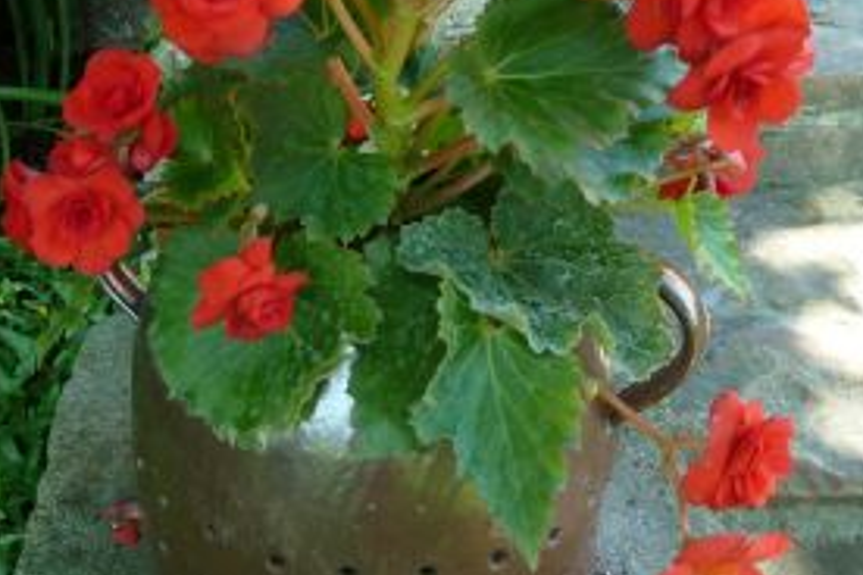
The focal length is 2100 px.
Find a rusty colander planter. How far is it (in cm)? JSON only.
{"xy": [364, 551], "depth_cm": 103.0}
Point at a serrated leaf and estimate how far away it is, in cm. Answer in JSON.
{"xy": [504, 417], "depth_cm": 95.9}
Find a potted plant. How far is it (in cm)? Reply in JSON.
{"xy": [417, 201], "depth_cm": 105.0}
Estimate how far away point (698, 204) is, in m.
1.050
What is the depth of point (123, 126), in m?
0.980
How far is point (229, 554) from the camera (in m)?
1.061
